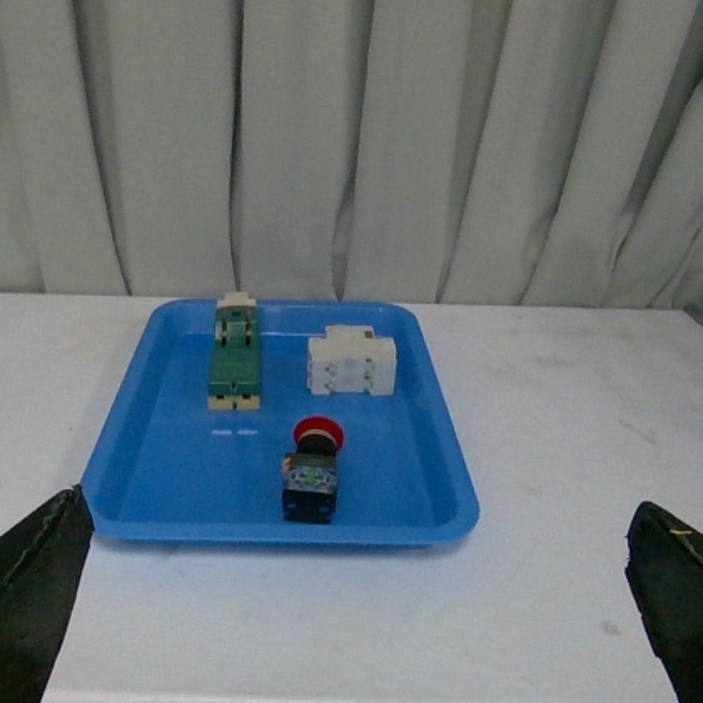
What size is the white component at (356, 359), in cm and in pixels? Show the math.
Actual span: about 7.5 cm
Edges: (309, 358), (396, 361)
Span in the image = sqrt((396 - 309)^2 + (361 - 358)^2) = 87 px
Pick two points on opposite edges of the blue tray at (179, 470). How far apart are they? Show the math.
Actual span: about 25.9 cm
Edges: (106, 421), (452, 425)
Span in the image = sqrt((452 - 106)^2 + (425 - 421)^2) = 346 px
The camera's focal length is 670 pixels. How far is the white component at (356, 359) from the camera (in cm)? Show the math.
Distance = focal length * actual span / span in the image = 670 * 7.5 / 87 = 57.8 cm
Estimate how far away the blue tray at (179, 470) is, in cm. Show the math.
Distance = focal length * actual span / span in the image = 670 * 25.9 / 346 = 50.2 cm
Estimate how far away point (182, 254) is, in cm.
71.7
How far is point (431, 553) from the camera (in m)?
0.44
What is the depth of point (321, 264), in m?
0.72
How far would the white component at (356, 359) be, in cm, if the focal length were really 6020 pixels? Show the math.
Distance = focal length * actual span / span in the image = 6020 * 7.5 / 87 = 519.0 cm
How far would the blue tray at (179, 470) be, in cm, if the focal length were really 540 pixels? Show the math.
Distance = focal length * actual span / span in the image = 540 * 25.9 / 346 = 40.4 cm
